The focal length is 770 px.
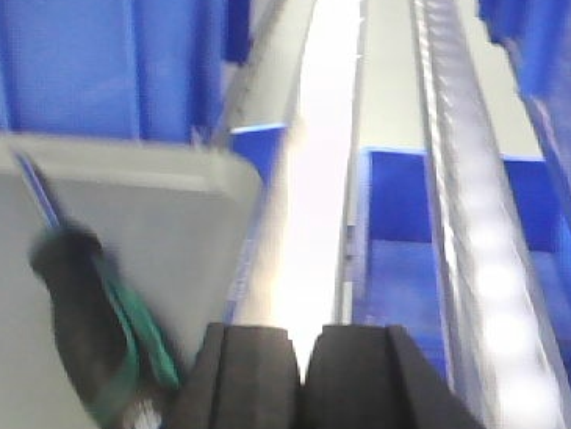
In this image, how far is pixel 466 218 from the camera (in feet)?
1.20

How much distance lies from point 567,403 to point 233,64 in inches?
10.69

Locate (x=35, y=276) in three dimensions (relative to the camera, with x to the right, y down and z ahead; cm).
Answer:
(-9.5, 2.3, 30.1)

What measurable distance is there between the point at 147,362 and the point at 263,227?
0.330ft

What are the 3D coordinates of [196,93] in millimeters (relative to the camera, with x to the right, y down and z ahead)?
(-44, -59, 377)

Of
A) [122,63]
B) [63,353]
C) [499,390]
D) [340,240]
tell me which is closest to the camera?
[63,353]

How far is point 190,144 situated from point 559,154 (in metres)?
0.18

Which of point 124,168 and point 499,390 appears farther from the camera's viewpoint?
point 124,168

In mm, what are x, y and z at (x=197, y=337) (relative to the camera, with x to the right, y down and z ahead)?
(-32, 45, 284)

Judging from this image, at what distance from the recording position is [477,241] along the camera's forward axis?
0.35m

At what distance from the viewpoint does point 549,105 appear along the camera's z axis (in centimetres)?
41.1

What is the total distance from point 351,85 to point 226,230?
15.2 centimetres

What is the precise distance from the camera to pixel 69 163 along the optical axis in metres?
0.37

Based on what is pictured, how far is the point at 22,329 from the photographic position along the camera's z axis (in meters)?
0.28

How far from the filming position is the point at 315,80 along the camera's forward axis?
44.3 centimetres

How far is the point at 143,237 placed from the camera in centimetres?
32.9

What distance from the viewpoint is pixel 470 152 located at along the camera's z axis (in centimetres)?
41.9

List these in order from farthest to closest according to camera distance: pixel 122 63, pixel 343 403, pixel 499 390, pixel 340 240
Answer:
pixel 122 63 → pixel 340 240 → pixel 499 390 → pixel 343 403

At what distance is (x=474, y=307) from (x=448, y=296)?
0.064 feet

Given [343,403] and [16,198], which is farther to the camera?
[16,198]

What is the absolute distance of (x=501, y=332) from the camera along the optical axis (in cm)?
30.5

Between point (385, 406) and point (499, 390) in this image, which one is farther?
point (499, 390)

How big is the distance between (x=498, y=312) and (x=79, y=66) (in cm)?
22.0
